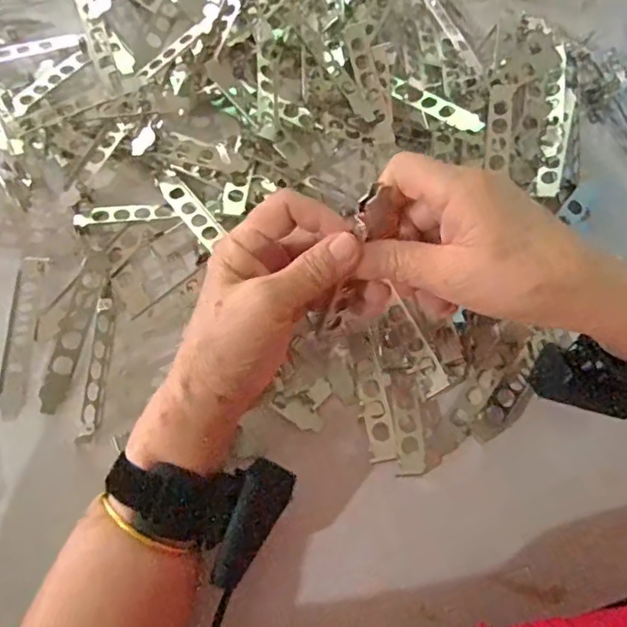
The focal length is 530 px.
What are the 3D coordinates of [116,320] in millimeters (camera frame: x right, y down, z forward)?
(-150, 5, 407)

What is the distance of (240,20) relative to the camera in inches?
18.53

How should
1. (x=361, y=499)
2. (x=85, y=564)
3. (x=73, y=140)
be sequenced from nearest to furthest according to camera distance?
(x=85, y=564)
(x=361, y=499)
(x=73, y=140)

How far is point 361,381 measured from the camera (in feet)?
1.28

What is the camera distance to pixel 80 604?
0.925 feet

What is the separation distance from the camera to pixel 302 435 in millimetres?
381

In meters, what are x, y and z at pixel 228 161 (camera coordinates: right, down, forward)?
(-0.067, -0.121, 0.417)

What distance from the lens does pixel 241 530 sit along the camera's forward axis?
320mm

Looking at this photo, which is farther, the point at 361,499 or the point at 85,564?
the point at 361,499

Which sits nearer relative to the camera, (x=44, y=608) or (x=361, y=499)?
(x=44, y=608)

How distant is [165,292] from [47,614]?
212 millimetres

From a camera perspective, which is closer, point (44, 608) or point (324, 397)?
point (44, 608)

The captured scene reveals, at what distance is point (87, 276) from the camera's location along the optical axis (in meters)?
0.40

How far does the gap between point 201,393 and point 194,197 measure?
0.617 ft

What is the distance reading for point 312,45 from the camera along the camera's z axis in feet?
1.50

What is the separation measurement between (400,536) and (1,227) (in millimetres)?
384

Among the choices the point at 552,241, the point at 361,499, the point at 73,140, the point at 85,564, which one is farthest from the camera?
the point at 73,140

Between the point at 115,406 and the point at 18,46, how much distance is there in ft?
1.11

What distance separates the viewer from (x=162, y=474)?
0.30m

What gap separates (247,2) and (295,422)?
0.37 meters

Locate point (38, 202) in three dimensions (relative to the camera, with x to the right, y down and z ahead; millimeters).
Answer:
(-224, -91, 433)

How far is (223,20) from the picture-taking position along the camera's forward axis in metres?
0.46

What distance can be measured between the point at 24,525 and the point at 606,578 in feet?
1.30
